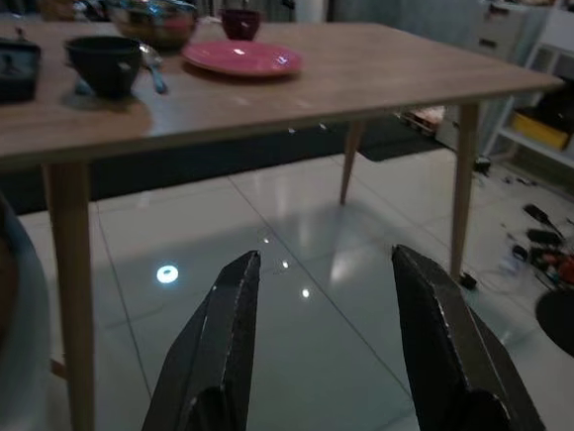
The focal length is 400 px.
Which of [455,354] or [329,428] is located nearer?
[455,354]

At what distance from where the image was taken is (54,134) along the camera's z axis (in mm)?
437

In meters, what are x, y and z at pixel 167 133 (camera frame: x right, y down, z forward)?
(-0.136, -0.094, 0.465)

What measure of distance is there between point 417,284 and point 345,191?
1532 millimetres

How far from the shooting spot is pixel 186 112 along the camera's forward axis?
0.518m

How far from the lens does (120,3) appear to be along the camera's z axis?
77.0 cm

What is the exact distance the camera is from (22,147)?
1.337 feet

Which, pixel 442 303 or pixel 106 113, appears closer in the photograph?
pixel 442 303

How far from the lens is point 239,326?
83 millimetres

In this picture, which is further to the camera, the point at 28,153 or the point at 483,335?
the point at 28,153

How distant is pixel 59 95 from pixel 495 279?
1.373 m

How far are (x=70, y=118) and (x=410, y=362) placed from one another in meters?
0.496

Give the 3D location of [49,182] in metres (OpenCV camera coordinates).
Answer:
(-0.321, -0.044, 0.552)

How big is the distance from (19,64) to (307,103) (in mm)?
381

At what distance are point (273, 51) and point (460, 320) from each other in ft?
2.537

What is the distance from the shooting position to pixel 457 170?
3.412 feet

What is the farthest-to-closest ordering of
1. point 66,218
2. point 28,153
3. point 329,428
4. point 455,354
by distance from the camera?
1. point 329,428
2. point 66,218
3. point 28,153
4. point 455,354

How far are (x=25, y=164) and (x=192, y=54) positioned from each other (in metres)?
0.377

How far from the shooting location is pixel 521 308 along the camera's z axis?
1278 mm

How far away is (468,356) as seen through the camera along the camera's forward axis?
0.071 metres

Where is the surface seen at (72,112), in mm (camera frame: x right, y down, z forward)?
(-257, -124, 487)

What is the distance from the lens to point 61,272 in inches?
23.64

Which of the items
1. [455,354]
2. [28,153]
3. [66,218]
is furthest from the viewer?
[66,218]
